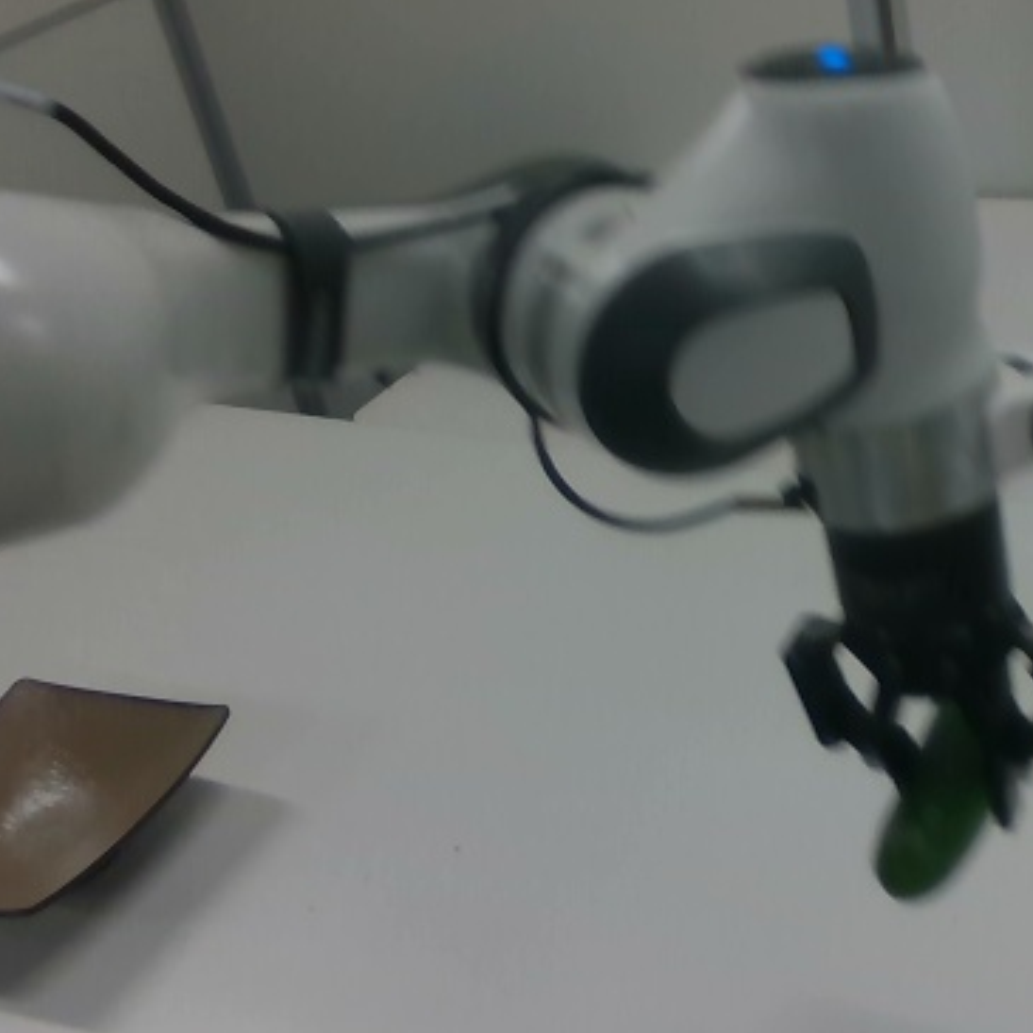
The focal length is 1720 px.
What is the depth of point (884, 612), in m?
0.697
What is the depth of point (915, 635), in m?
0.698
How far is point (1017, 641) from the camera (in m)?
0.717
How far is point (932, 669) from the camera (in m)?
0.737
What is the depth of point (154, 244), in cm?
53.9
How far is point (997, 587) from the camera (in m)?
0.704
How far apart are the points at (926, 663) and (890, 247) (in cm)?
20.2
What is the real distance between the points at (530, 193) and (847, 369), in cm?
14.6
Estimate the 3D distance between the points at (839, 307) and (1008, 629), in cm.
18.6
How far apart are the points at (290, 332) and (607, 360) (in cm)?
12.9
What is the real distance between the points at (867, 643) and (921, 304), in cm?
17.7
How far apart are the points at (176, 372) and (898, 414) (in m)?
0.257
